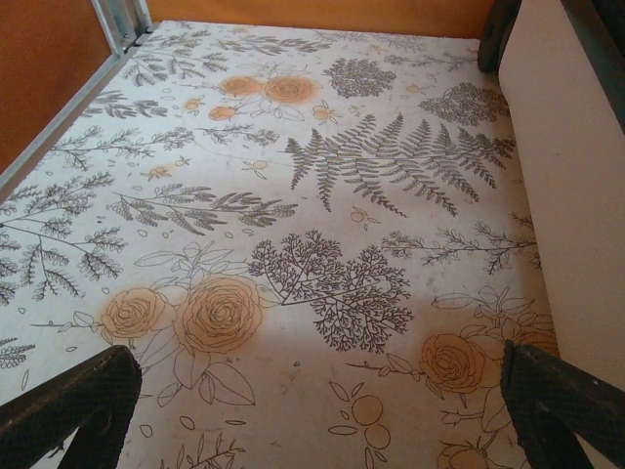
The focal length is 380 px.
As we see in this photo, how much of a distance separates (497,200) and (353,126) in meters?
0.108

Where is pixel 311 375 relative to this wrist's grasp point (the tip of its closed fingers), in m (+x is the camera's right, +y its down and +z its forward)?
(-0.003, 0.027, 0.064)

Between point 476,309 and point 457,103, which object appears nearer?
point 476,309

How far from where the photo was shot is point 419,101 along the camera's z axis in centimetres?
29.1

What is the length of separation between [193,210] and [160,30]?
0.250m

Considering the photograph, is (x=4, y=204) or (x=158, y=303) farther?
(x=4, y=204)

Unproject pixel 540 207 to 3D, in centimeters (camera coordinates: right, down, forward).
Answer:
(11.4, -1.3, 18.9)

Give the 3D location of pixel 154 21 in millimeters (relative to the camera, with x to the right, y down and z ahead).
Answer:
(-176, -236, 419)

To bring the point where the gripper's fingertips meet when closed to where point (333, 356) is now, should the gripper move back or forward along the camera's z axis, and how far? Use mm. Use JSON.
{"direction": "forward", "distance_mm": 69}

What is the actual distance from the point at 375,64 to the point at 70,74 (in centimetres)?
28.1

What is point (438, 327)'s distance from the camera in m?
0.174

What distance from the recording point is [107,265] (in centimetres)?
19.4

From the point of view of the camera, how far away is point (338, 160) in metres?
0.246

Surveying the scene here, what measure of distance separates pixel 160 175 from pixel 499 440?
0.223m

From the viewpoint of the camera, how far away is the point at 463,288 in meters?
0.186

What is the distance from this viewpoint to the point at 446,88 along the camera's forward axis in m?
0.303

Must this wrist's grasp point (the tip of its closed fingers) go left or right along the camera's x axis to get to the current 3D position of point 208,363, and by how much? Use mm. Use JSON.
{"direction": "left", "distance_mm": 46}

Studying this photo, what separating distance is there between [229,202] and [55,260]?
94 millimetres

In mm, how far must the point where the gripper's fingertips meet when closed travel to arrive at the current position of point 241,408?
73

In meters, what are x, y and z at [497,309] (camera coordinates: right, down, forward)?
(0.087, 0.036, 0.180)

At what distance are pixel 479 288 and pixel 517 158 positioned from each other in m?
0.111

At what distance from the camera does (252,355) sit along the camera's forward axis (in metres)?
0.165

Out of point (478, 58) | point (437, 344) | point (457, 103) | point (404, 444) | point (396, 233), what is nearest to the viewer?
point (404, 444)

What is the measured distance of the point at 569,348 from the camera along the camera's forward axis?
0.499 ft

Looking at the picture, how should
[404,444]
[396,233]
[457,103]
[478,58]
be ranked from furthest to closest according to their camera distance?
[478,58]
[457,103]
[396,233]
[404,444]

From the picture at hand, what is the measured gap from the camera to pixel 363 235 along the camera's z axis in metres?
0.207

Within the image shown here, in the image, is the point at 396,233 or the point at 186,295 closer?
the point at 186,295
